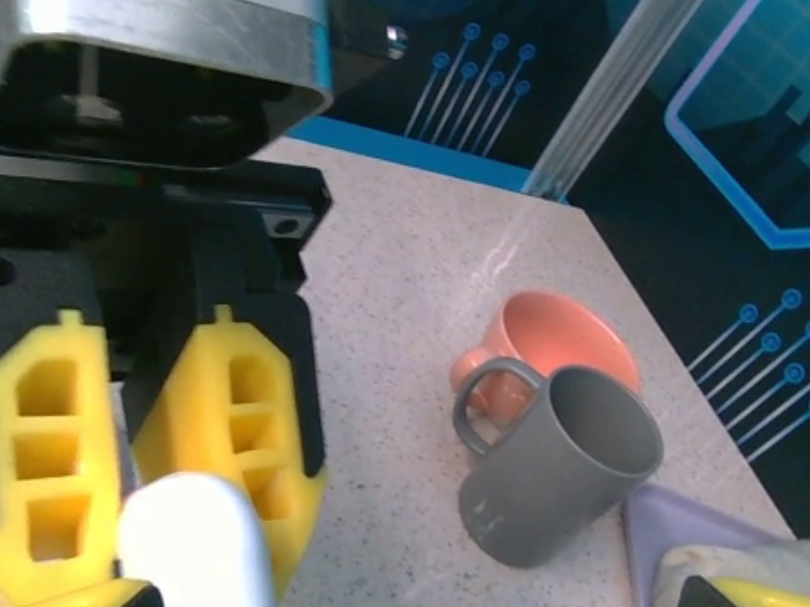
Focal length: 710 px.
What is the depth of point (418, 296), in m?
0.605
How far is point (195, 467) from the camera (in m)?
0.141
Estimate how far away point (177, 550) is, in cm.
11.1
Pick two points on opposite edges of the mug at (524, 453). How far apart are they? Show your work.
Physical size ≈ 12.8 cm
Edge pixels: (459, 507), (615, 379)
Size in pixels = √((615 − 459)² + (507 − 379)²) = 202 px
